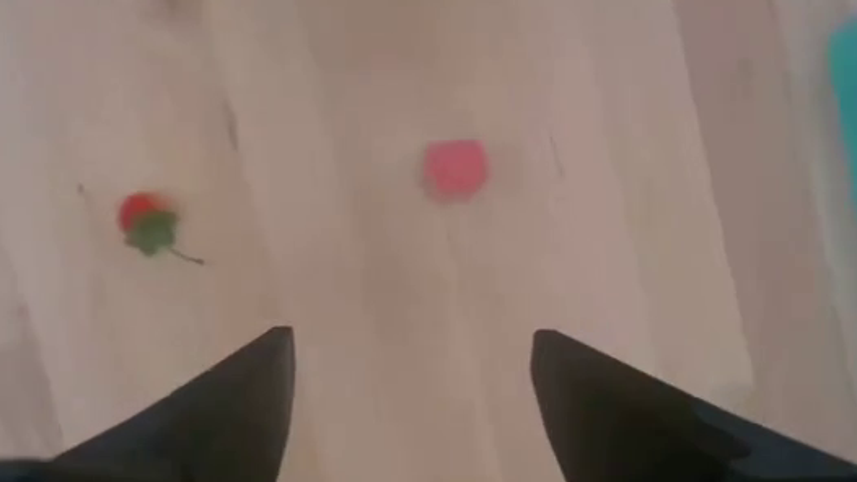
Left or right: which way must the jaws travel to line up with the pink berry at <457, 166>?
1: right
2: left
1: right
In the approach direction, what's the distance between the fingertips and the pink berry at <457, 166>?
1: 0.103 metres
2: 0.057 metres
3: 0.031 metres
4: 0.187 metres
4: 0.187 metres
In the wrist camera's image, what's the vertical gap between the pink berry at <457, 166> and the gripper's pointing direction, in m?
0.011 metres up
